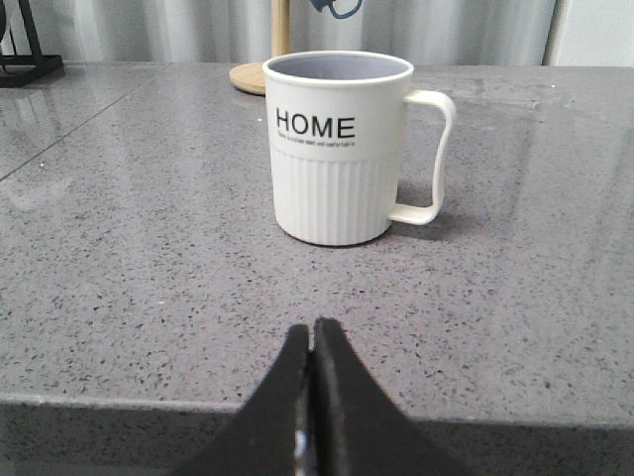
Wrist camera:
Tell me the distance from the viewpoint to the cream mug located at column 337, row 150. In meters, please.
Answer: 0.245 meters
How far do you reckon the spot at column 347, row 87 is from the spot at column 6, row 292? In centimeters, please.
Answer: 19.6 centimeters
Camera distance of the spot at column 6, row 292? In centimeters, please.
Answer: 24.4 centimeters
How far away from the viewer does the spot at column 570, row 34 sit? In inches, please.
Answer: 27.7 inches
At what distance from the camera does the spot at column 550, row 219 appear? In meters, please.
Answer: 0.305 meters
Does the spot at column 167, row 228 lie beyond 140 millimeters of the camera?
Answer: yes
